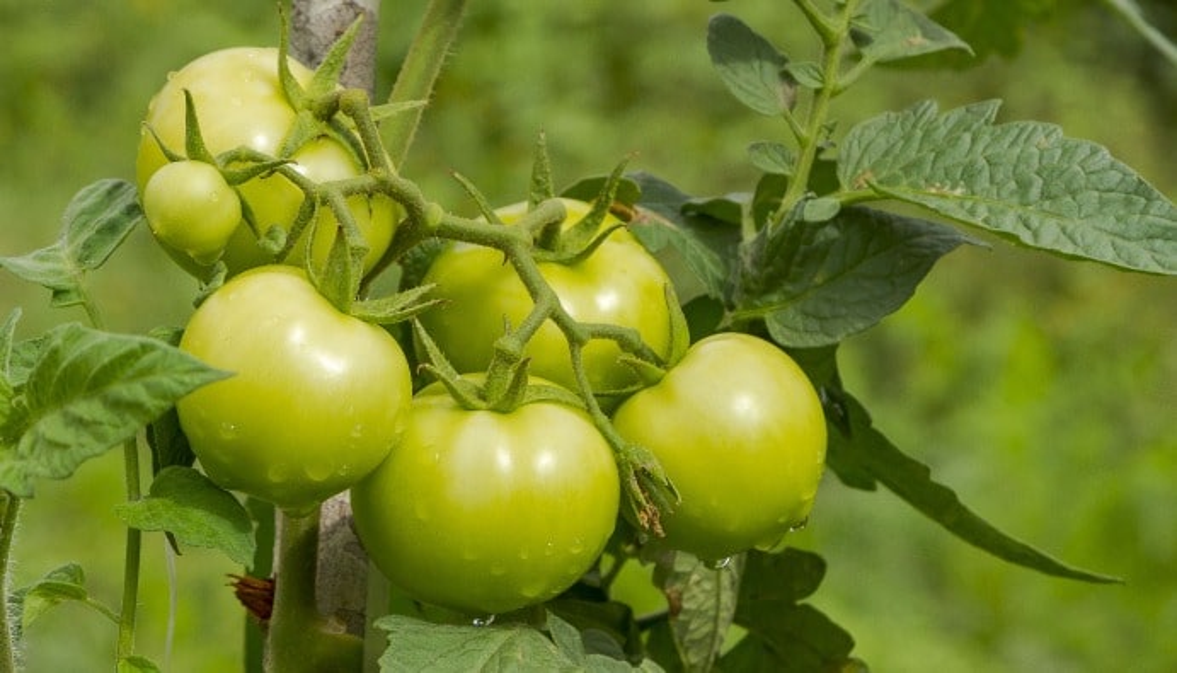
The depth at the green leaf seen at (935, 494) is 719 millimeters.
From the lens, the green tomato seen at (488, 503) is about 591 millimeters away.
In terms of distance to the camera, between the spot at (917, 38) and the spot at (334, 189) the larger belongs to the spot at (917, 38).
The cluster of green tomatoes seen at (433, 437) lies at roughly 594 millimeters from the camera.
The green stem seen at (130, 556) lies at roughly 600 millimeters from the camera.
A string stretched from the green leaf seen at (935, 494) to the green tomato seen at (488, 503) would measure 183 millimeters.
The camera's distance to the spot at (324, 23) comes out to 675 millimeters.
